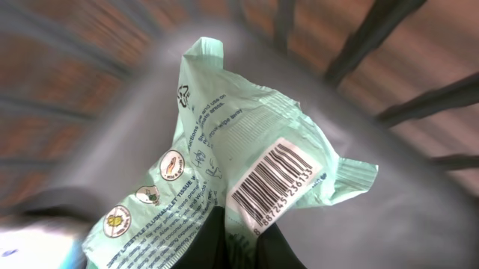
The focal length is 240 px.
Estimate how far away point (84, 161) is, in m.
0.16
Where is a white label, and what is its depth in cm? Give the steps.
Position in the image: (270, 187)
Edge pixels: (241, 215), (304, 152)
Apparent size = √((304 - 241)² + (215 - 152)²) = 89 px
True size ≈ 2.7 cm
Depth = focal length · true size / apparent size = 240 · 2.7 / 89 = 7.3 cm
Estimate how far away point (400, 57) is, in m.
0.09
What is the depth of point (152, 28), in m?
0.14
